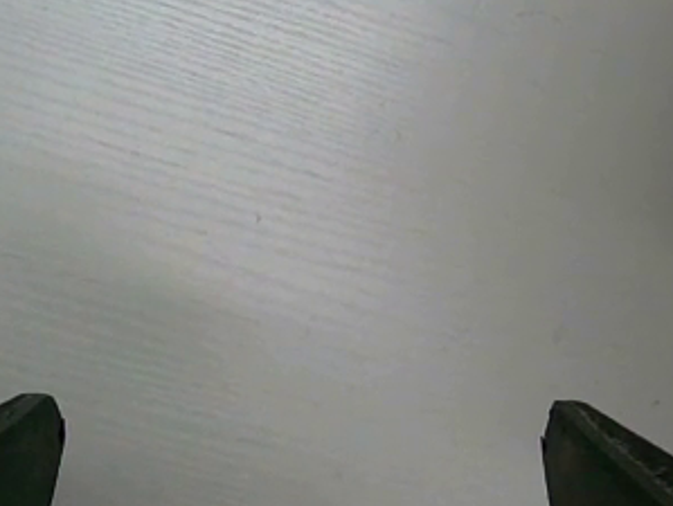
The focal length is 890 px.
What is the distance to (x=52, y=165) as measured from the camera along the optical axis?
0.897ft

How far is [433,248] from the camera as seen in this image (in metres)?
0.311

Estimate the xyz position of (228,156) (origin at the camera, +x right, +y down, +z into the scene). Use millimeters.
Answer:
(-35, -31, 289)

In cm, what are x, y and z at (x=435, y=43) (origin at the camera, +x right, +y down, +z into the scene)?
(3.4, -7.1, 30.9)

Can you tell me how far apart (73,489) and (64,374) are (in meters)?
0.037

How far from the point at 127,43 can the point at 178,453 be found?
5.19 inches

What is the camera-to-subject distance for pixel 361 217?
30.3 cm

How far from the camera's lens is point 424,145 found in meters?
0.309

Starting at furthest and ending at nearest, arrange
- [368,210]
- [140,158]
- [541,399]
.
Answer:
[541,399]
[368,210]
[140,158]

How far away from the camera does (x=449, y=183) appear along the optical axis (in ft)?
1.025

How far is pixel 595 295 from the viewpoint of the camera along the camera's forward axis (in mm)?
331

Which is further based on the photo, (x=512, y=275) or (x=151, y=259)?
(x=512, y=275)

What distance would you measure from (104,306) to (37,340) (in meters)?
0.023

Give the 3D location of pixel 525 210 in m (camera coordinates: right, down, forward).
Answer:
(0.068, -0.015, 0.321)

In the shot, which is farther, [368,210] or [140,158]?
[368,210]

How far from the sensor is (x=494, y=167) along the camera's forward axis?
12.49 inches

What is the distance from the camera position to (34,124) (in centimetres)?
27.1

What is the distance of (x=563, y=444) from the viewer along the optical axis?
136 millimetres

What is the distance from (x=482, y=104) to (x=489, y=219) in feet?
0.132

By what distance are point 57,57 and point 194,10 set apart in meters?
0.045

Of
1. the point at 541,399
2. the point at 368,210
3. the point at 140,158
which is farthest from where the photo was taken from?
the point at 541,399

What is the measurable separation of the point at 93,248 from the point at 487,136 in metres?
0.141

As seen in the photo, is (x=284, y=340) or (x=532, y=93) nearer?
(x=284, y=340)
